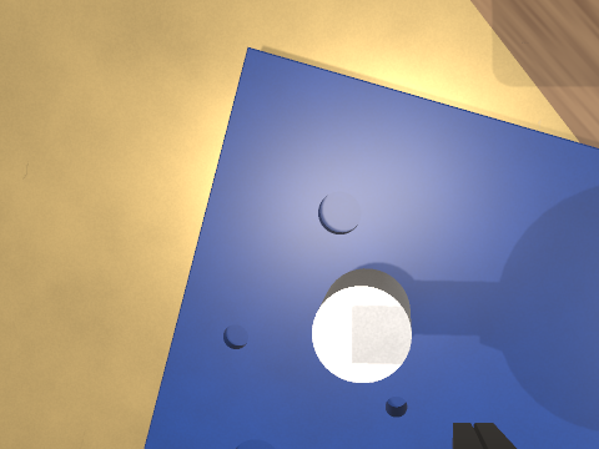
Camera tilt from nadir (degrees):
11
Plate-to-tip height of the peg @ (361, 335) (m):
0.027
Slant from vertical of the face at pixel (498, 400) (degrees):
90
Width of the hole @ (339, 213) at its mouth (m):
0.014
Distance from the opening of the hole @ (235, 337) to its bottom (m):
0.004
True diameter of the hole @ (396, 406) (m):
0.007
